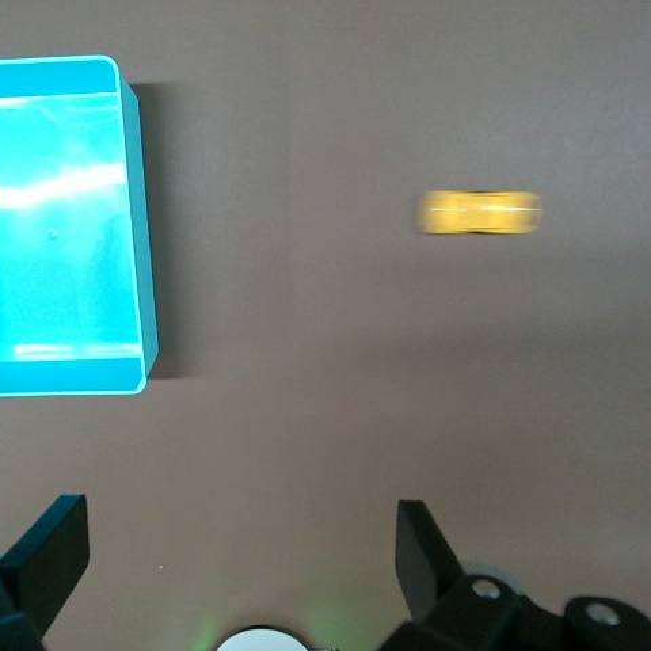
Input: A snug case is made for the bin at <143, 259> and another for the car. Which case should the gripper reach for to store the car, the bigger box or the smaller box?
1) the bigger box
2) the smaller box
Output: 2
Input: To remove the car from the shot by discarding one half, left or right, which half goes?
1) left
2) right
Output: 2
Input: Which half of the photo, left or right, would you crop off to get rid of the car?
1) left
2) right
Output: 2
